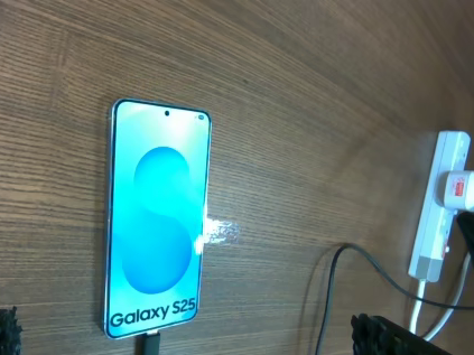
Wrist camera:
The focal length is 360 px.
distance camera to the phone: 223 mm.
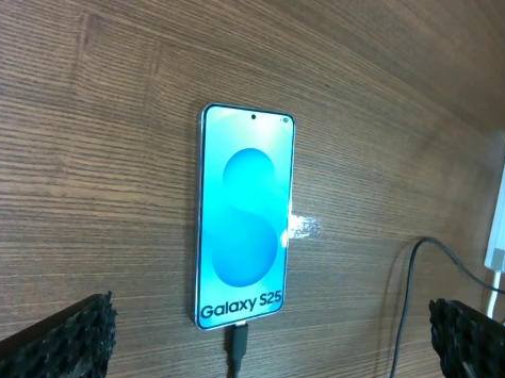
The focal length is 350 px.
distance camera to the phone: 224 mm.
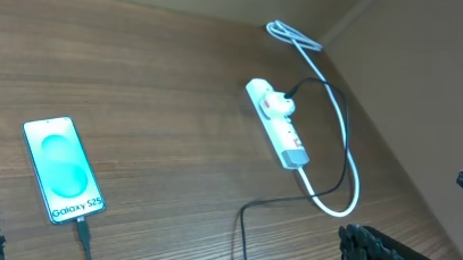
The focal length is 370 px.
distance camera to the phone: 473 mm.
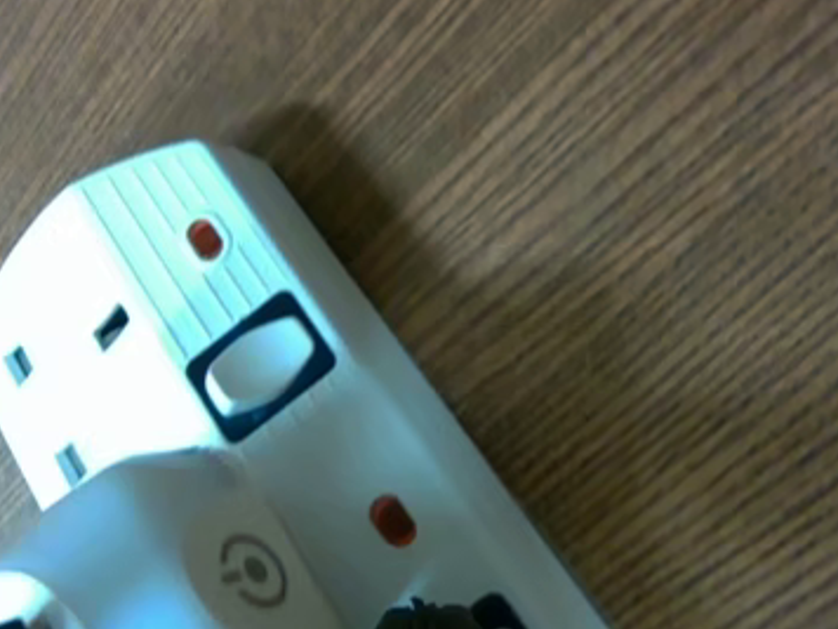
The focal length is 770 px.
distance camera to the switch seen at [260, 363]: 114 mm.
